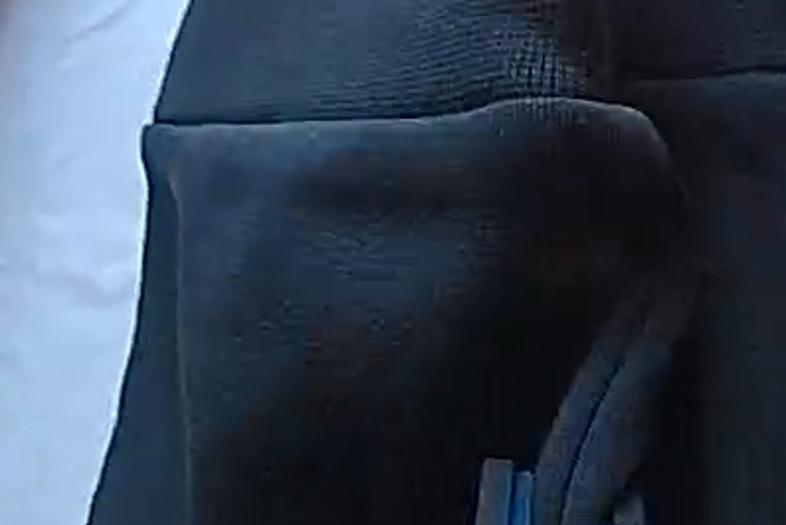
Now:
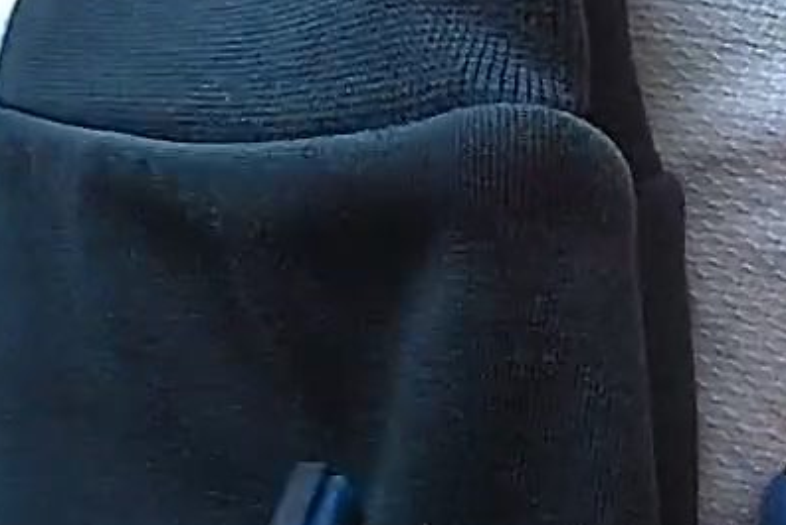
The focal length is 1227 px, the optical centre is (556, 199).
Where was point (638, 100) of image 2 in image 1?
out of view
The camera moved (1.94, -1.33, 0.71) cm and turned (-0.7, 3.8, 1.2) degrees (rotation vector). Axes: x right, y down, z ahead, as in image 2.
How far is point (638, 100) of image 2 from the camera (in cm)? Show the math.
In image 1: out of view, so can't triangulate
Depth ≈ 13.8 cm
